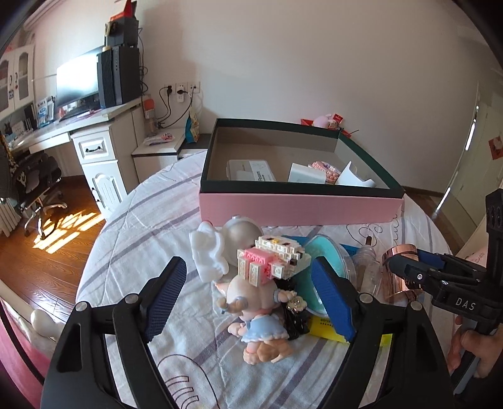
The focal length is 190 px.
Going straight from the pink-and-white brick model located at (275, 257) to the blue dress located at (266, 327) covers 5.1 centimeters.
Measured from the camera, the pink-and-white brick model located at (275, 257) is 12.4 centimeters away.
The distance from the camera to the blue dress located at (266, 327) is 11.6 centimeters.
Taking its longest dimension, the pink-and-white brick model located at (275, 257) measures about 4.8 centimeters.
